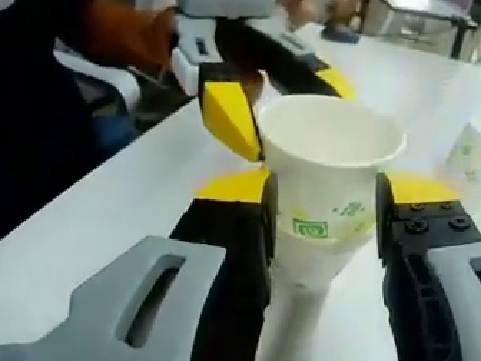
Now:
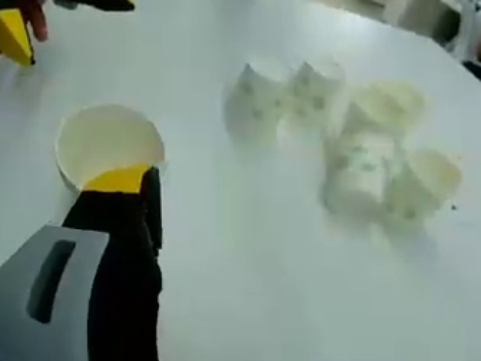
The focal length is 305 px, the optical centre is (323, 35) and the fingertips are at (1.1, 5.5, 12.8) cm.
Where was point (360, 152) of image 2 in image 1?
out of view
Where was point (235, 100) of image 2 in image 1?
[448, 163]
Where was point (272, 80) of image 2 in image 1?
out of view
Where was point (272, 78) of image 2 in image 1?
out of view
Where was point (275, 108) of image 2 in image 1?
out of view
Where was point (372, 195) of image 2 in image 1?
out of view
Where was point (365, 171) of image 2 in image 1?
out of view
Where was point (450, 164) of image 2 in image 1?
out of view
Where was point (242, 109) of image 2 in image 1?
[456, 171]
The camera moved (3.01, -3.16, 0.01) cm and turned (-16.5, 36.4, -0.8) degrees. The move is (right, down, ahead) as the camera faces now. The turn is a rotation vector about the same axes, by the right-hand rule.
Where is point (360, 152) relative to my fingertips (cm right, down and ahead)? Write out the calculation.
In image 1: out of view, so can't triangulate
Estimated depth: about 30.8 cm
Right of the camera: about 3.9 cm
Down from the camera: about 12.5 cm
From the fingertips = (right, down, depth) - fingertips = (3.9, 12.5, 30.8) - (1.1, 5.5, 12.8) = (2.8, 7.0, 18.0) cm
Between the fingers? no
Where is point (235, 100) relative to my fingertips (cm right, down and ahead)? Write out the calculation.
In image 1: (448, 163)
Lens distortion: too large to triangulate
Estimated depth: about 33.4 cm
Right of the camera: about -10.1 cm
Down from the camera: about 7.5 cm
From the fingertips = (right, down, depth) - fingertips = (-10.1, 7.5, 33.4) - (1.1, 5.5, 12.8) = (-11.2, 2.0, 20.6) cm
Between the fingers? no
